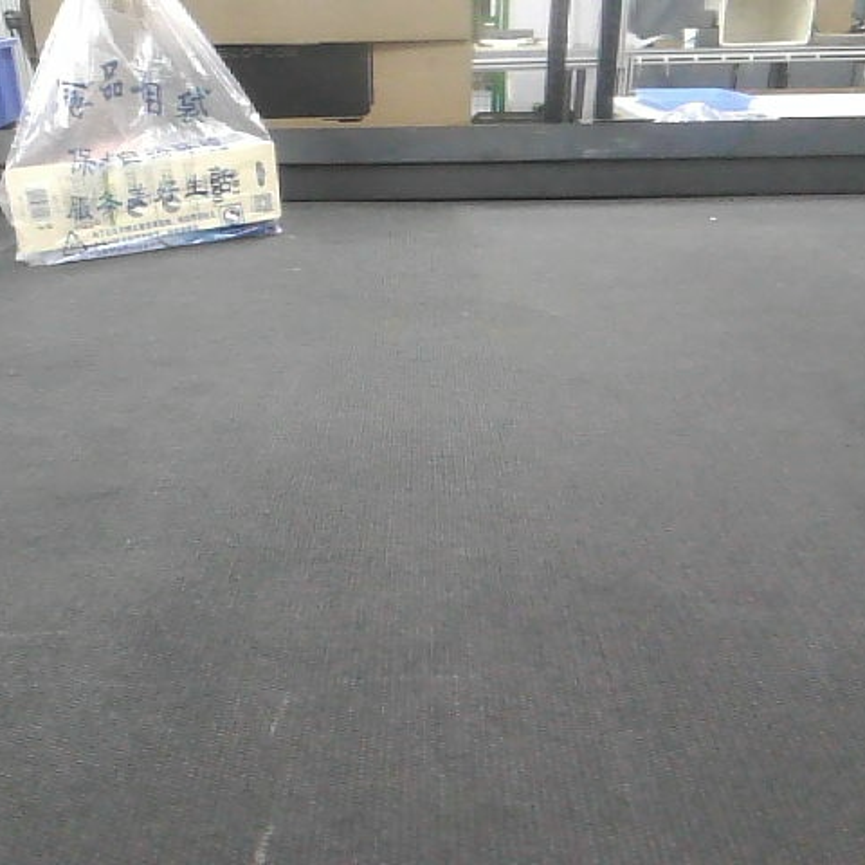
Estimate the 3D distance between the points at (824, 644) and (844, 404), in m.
0.221
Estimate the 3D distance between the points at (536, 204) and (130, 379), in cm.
58.9
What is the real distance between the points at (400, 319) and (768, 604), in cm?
35.7
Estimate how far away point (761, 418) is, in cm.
46.0
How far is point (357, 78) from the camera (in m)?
0.989
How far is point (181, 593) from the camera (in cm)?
32.1
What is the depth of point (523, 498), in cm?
38.3
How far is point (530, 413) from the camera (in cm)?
46.6
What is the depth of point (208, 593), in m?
0.322
